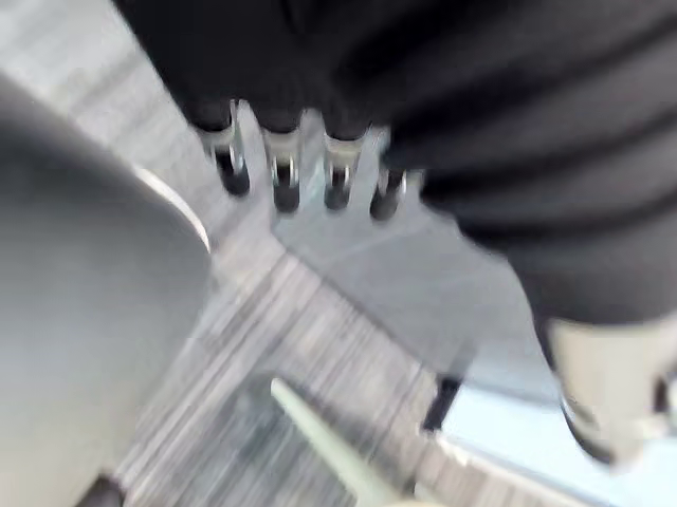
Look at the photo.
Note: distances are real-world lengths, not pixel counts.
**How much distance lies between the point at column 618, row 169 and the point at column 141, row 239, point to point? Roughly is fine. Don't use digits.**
Thirteen centimetres

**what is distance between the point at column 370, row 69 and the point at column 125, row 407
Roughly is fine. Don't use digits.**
Sixteen centimetres

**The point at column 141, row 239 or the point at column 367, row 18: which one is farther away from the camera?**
The point at column 141, row 239

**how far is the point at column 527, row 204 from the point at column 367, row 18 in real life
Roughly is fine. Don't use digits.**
Five centimetres

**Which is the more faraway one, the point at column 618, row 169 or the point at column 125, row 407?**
The point at column 125, row 407

